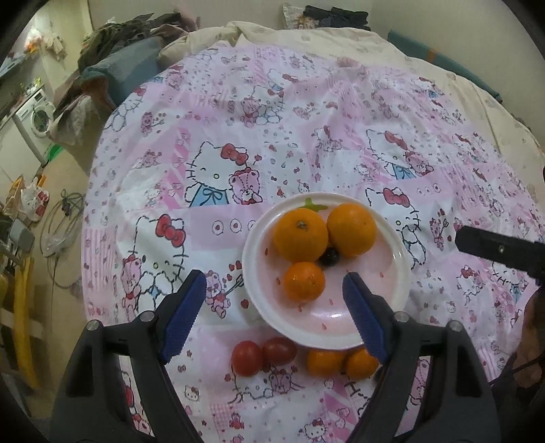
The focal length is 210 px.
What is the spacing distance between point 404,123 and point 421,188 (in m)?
0.201

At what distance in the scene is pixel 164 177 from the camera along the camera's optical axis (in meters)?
0.275

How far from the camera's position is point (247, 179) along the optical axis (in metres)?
0.294

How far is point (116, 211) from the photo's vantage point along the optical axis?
0.813 feet

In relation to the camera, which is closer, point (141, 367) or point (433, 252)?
point (141, 367)

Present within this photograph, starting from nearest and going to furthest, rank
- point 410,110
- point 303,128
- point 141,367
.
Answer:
point 141,367
point 303,128
point 410,110

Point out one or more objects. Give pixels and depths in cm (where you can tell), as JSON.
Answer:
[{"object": "dark grape", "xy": [329, 256], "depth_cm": 23.3}, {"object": "cartoon-cat printed sheet", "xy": [307, 136], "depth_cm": 33.8}, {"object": "washing machine", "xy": [36, 116]}, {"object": "pink-and-white plate", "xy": [402, 273], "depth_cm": 21.2}, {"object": "small tangerine", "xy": [304, 281], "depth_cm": 19.5}]

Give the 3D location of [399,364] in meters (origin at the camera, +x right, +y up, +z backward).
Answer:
(0.040, -0.046, -0.046)

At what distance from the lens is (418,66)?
0.644 meters

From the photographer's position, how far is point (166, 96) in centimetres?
35.0

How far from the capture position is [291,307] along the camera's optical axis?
0.209 metres

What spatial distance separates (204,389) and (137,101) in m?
0.475

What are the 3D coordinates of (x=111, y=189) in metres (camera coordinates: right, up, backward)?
(-0.276, 0.049, -0.276)

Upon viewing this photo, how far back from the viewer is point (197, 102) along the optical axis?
1.274 ft

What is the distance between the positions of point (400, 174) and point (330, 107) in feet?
0.638

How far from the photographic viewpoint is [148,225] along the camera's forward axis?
232 mm

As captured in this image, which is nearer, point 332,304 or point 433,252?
point 332,304

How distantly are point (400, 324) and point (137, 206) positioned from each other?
12.04 inches
